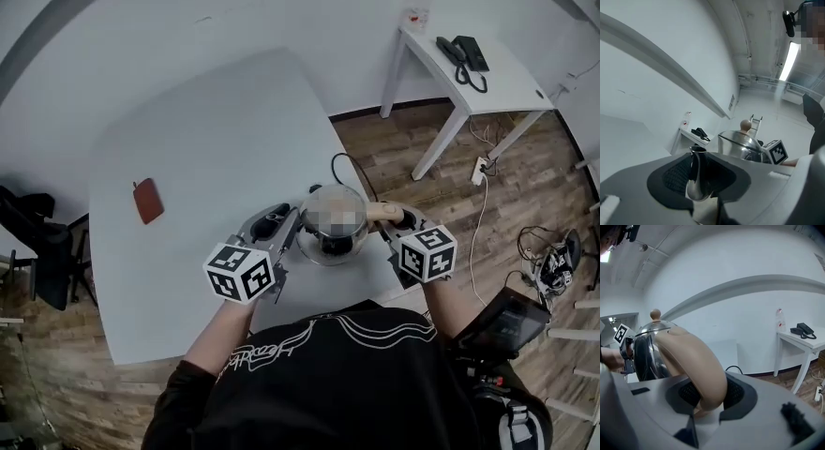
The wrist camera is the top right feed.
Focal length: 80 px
camera proximity the point at [645, 151] vs the point at [686, 150]:
the point at [645, 151]
camera proximity the point at [731, 125] vs the point at [702, 110]:
the point at [702, 110]
camera proximity the point at [705, 124] vs the point at [694, 93]:
the point at [694, 93]
range to the point at [714, 114]:
7 feet
direct distance the point at [705, 124]–the point at [645, 151]:
5 feet
